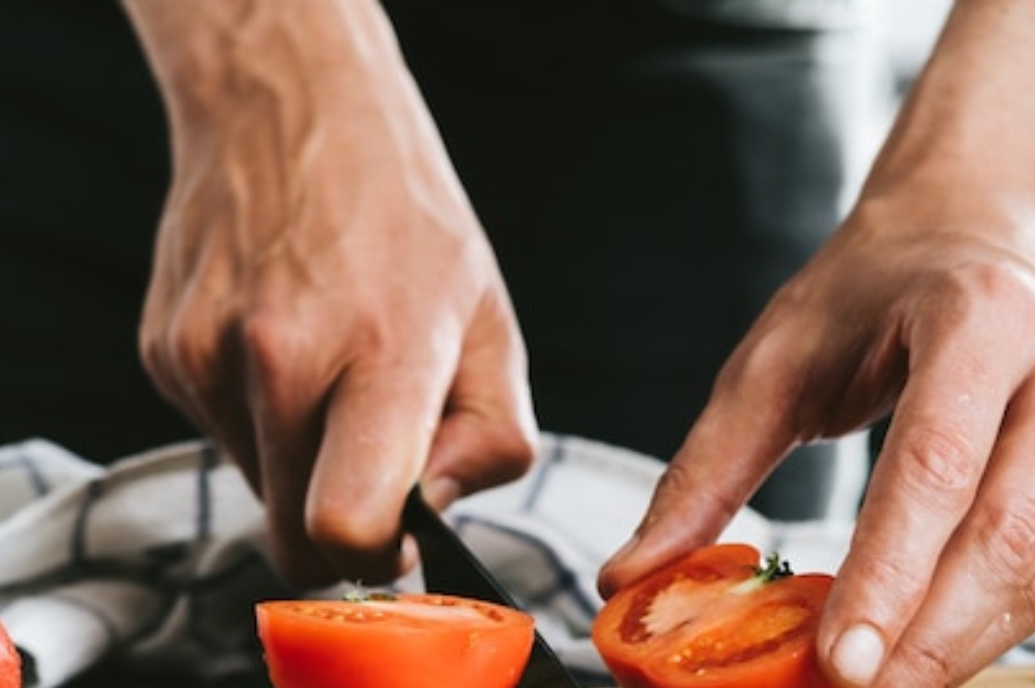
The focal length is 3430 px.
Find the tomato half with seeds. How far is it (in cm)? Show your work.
Location: (394, 668)
Edges: (268, 668), (522, 671)
Apparent size = √((522 - 268)² + (671 - 668)²) = 254 px
Actual size ≈ 6.9 cm
Depth = focal length · actual size / apparent size = 3430 · 6.9 / 254 = 93.2 cm
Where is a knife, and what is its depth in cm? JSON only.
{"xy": [543, 658], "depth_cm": 98.9}
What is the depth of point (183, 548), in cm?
121.6
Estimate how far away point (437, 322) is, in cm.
109.0
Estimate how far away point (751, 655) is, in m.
0.961
